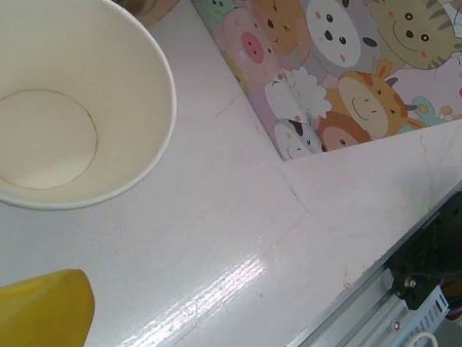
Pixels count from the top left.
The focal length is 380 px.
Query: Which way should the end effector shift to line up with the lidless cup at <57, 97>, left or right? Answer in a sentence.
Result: Relative to my fingers, the lidless cup at <57, 97> is on my left.
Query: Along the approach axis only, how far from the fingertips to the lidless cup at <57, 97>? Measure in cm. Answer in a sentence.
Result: In the pointing direction, the distance still to close between the jaws and the lidless cup at <57, 97> is 16 cm.
